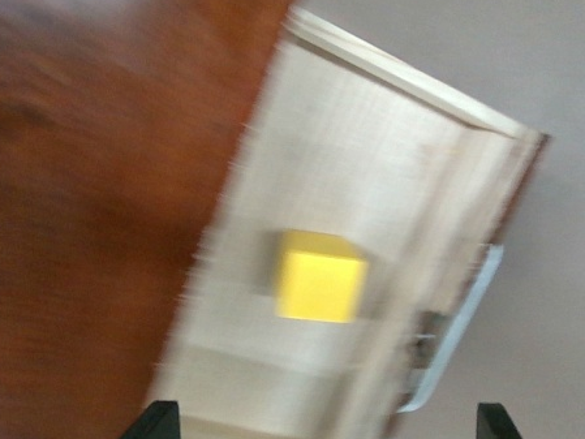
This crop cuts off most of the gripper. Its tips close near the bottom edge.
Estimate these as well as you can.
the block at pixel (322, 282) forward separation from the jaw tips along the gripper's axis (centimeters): 18.8
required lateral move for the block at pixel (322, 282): left
